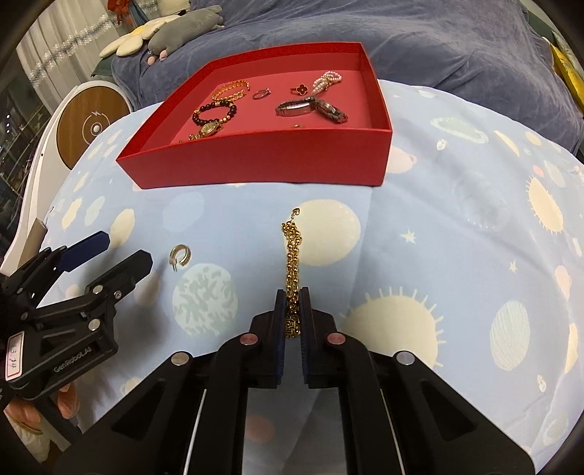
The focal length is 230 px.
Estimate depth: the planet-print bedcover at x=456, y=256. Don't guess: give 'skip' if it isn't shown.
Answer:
4.7 inches
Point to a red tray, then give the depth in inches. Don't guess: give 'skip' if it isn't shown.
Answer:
x=256, y=161, 6.0 inches
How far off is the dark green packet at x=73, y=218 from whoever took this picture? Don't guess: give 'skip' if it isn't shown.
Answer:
skip
